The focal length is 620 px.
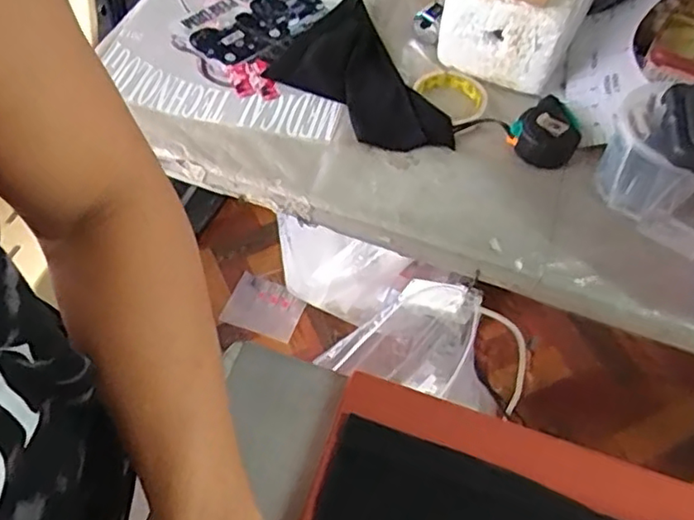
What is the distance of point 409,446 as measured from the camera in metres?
0.41

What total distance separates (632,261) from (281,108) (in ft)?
1.45

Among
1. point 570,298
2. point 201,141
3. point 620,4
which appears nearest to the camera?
point 570,298

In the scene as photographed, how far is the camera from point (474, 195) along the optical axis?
2.364 feet

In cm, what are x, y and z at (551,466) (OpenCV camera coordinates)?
(12.8, 13.0, 41.0)

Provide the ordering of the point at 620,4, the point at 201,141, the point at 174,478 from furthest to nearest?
1. the point at 620,4
2. the point at 201,141
3. the point at 174,478

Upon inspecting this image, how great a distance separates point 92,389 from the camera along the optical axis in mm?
339

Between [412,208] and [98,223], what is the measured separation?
0.43 m

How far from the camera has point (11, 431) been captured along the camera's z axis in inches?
11.06

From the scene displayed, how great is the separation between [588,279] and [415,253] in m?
0.18

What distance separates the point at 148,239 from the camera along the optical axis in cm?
33.5

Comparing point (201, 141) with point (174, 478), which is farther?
point (201, 141)

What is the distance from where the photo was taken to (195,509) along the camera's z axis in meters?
0.32

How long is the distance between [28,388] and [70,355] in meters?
0.03

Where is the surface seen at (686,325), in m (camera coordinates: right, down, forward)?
(0.331, 0.063, 0.645)

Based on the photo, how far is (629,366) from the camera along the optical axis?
1.49 m

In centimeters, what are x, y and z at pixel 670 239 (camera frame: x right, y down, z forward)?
(34.6, -2.3, 70.1)

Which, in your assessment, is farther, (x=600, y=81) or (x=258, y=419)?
(x=600, y=81)

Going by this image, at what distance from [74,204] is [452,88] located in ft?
1.97

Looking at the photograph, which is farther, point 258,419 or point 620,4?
point 620,4

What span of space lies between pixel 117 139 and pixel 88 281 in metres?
0.08

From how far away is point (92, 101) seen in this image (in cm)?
30.0

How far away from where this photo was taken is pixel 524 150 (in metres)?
0.74
